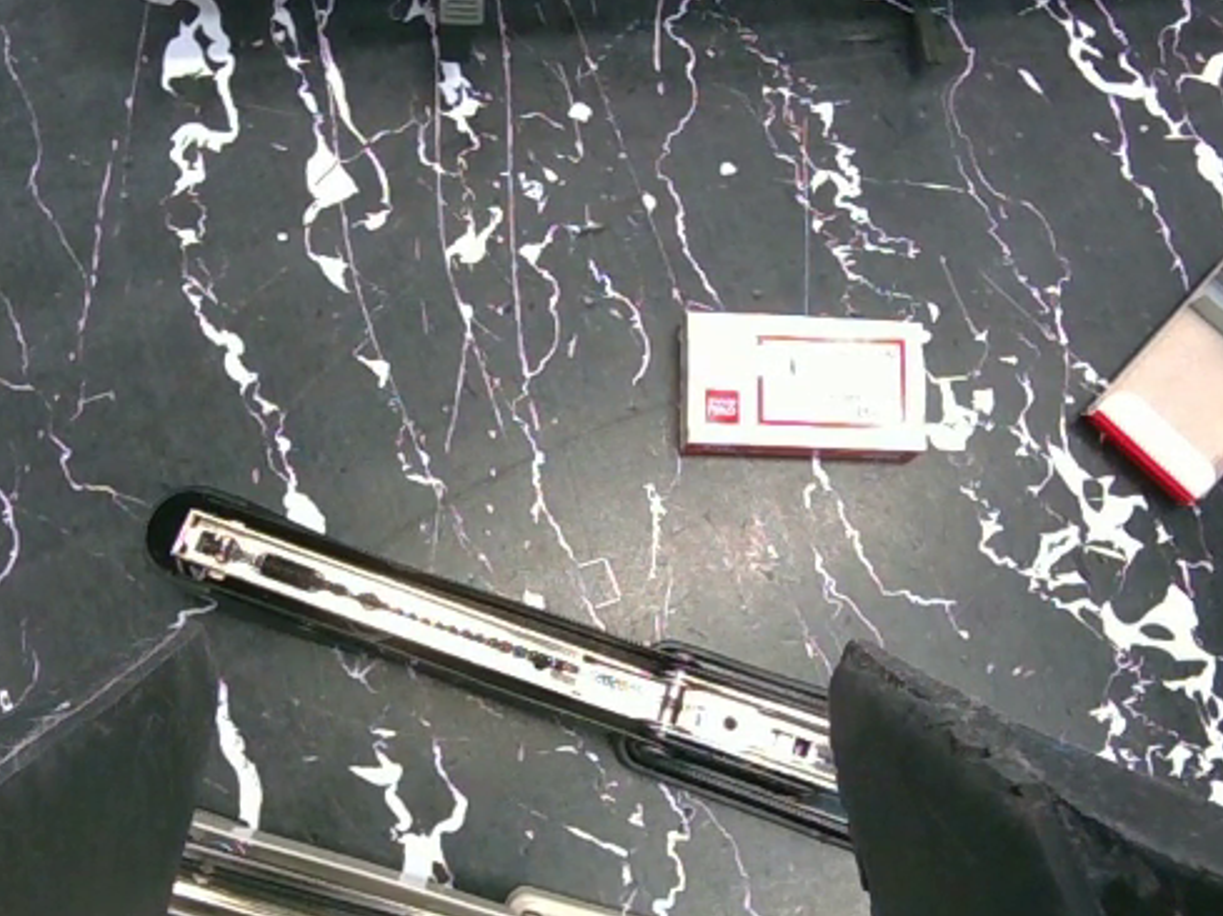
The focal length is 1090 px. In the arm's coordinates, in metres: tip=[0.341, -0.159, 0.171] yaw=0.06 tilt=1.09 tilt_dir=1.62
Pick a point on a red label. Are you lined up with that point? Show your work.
Red label: at (724, 401)
Going straight down, the gripper lands at: (503, 704)
Error right in the image: about 0.061 m
Error up in the image: about 0.084 m
Image right, in the arm's axes = (cos(yaw), sin(yaw)) = (cos(0.06), sin(0.06)) = (0.998, 0.060)
Image up, in the arm's axes = (-sin(yaw), cos(yaw)) = (-0.060, 0.998)
Move = error right * image right + error up * image up = 0.061 * (0.998, 0.060) + 0.084 * (-0.060, 0.998) = (0.056, 0.087) m
Target = tip + move = (0.341, -0.159) + (0.056, 0.087) = (0.397, -0.072) m
Length of the move = sqrt(0.056^2 + 0.087^2) = 0.103 m
Lined up (within 0.02 m)? 0.103 >= 0.02, so no
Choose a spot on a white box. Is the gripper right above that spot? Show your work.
White box: at (804, 384)
Going straight down, the gripper lands at: (503, 704)
Error right in the image: about 0.085 m
Error up in the image: about 0.090 m
Image right, in the arm's axes = (cos(yaw), sin(yaw)) = (cos(0.06), sin(0.06)) = (0.998, 0.060)
Image up, in the arm's axes = (-sin(yaw), cos(yaw)) = (-0.060, 0.998)
Move = error right * image right + error up * image up = 0.085 * (0.998, 0.060) + 0.090 * (-0.060, 0.998) = (0.079, 0.095) m
Target = tip + move = (0.341, -0.159) + (0.079, 0.095) = (0.420, -0.064) m
Length of the move = sqrt(0.079^2 + 0.095^2) = 0.124 m
Lined up (within 0.02 m)? 0.124 >= 0.02, so no
